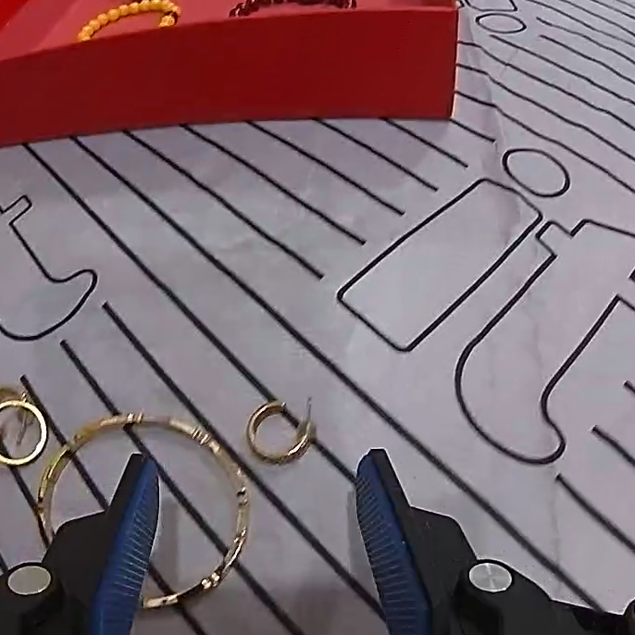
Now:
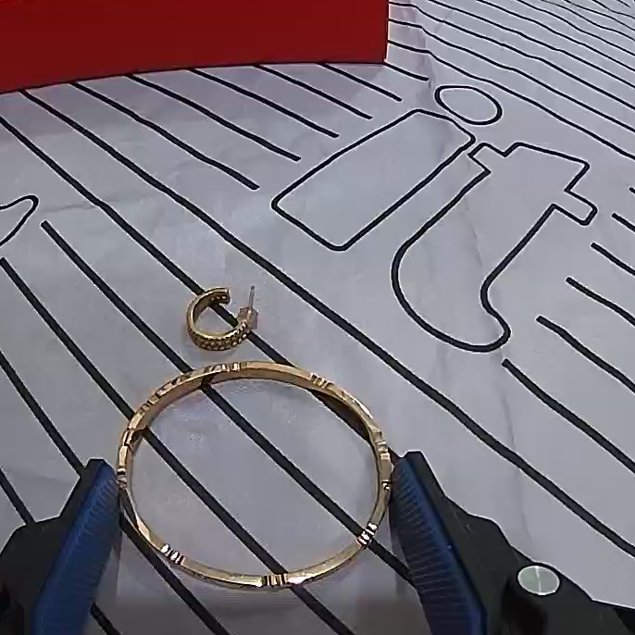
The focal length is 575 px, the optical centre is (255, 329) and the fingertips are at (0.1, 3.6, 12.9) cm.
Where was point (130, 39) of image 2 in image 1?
[184, 91]
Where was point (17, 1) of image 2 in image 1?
[62, 51]
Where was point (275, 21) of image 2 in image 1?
[337, 78]
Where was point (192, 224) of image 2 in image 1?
[256, 316]
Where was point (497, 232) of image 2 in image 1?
[560, 329]
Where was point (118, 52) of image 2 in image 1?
[173, 103]
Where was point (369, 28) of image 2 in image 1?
[435, 83]
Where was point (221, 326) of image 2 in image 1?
[283, 440]
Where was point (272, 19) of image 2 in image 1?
[334, 76]
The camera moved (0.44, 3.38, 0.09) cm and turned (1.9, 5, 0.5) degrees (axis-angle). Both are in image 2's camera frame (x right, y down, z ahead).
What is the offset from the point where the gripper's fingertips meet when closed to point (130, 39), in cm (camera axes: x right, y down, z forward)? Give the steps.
Match in image 1: (184, 91)
Lens distortion: too large to triangulate
Depth by eye ≈ 21.4 cm
Right of the camera ≈ -5.2 cm
Down from the camera ≈ -12.1 cm
From the fingertips = (right, down, depth) - fingertips = (-5.2, -12.1, 21.4) - (0.1, 3.6, 12.9) = (-5.3, -15.7, 8.5) cm
Between the fingers? no
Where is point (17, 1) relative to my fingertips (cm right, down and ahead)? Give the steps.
Match in image 1: (62, 51)
Lens distortion: too large to triangulate
Depth by eye ≈ 19.6 cm
Right of the camera ≈ -9.9 cm
Down from the camera ≈ -13.7 cm
From the fingertips = (right, down, depth) - fingertips = (-9.9, -13.7, 19.6) - (0.1, 3.6, 12.9) = (-10.0, -17.3, 6.7) cm
Between the fingers? no
